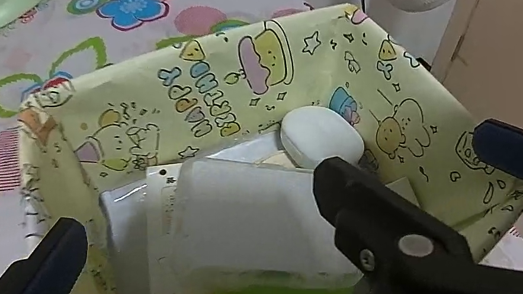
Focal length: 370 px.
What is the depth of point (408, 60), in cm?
17.3
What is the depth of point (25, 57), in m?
0.33
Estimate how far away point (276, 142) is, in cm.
24.0
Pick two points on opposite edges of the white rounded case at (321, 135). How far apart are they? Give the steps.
True size ≈ 4.9 cm
Edge pixels: (281, 141), (357, 131)
Size in pixels = √((357 − 281)² + (141 − 131)²) = 77 px
